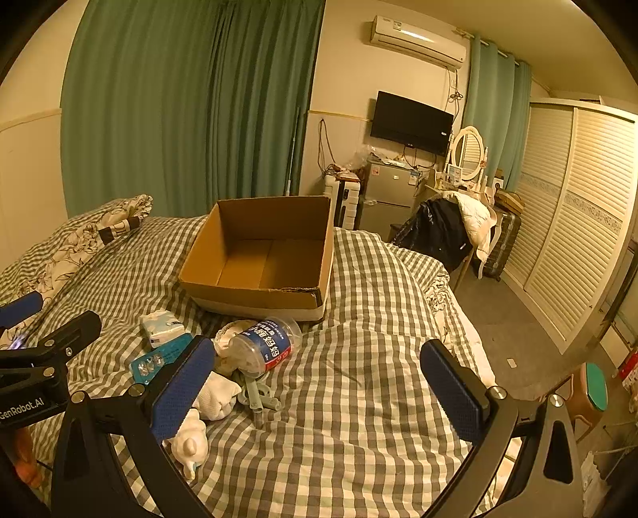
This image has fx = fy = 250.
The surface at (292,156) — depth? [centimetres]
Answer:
Roughly 206 centimetres from the viewpoint.
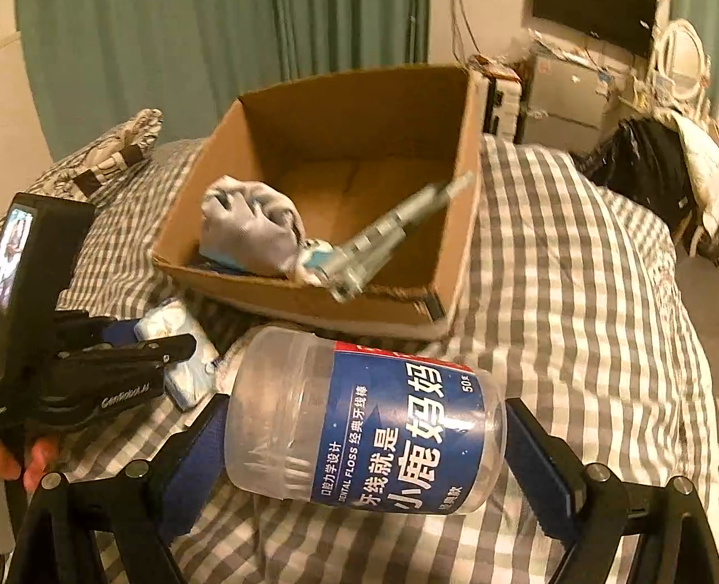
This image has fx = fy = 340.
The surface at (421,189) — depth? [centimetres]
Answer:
Roughly 29 centimetres from the viewpoint.
